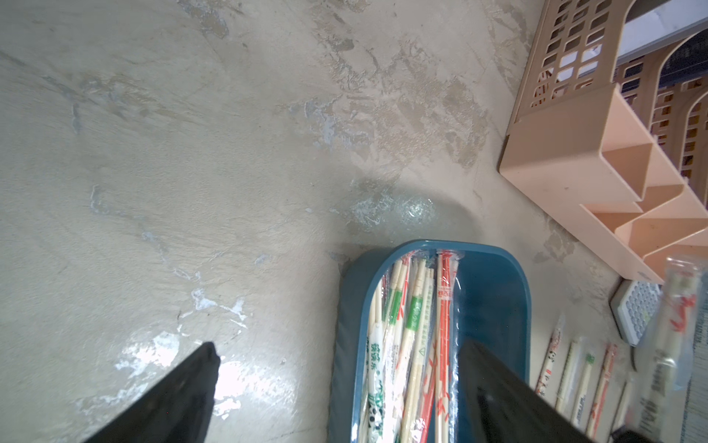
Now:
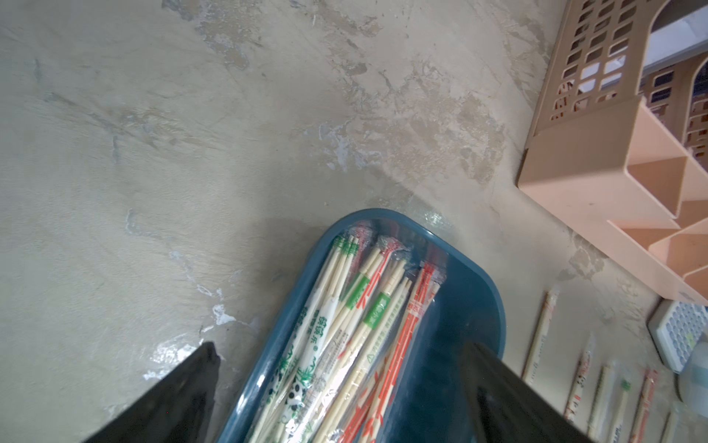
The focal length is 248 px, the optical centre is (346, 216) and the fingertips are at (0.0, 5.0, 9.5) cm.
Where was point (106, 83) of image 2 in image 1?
[63, 43]
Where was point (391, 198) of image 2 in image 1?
[378, 180]
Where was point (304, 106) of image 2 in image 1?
[288, 81]
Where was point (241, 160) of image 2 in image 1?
[221, 135]
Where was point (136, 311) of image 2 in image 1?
[105, 297]
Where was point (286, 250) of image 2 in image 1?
[271, 232]
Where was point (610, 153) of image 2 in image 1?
[586, 138]
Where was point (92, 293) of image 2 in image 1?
[53, 278]
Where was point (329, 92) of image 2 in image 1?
[315, 68]
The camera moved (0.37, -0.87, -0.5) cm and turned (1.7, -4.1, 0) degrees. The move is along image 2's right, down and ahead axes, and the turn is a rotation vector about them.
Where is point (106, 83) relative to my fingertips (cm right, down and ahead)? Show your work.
Match in image 1: (63, 43)
Lens distortion: small
With the camera's turn undone = (63, 43) rotated by (-1.7, 4.1, 0) degrees = (106, 66)
Shift in y = 66 - 83 = -17 px
Pixels from centre = 66 - 216 = -150 px
Depth = (focal length × move down - pixels from centre × move ahead) / shift = (248 × (-0.87) - (-150) × (-0.5)) / (-17) = (-215.76 - 75) / (-17) = -290.76 / (-17) = 17.1 cm
Right of the camera ≈ -16.6 cm
Down from the camera ≈ -8.6 cm
From the fingertips = (right, down, depth) - fingertips = (-16.6, -8.6, 17.1) - (0.0, 5.0, 9.5) = (-16.6, -13.6, 7.6) cm
Would the fingertips close on that exact spot? no
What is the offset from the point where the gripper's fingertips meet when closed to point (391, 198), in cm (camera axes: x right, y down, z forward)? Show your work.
Match in image 1: (378, 180)
Lens distortion: small, but non-square pixels can throw off triangulation
Depth by eye ≈ 23.9 cm
Right of the camera = (x - centre x) × depth / focal length = (391 - 346) × 23.9 / 248 = 4.3 cm
Down from the camera = (y - centre y) × depth / focal length = (198 - 216) × 23.9 / 248 = -1.7 cm
From the fingertips = (right, down, depth) - fingertips = (4.3, -1.7, 23.9) - (0.0, 5.0, 9.5) = (4.3, -6.7, 14.4) cm
Would the fingertips close on that exact spot? no
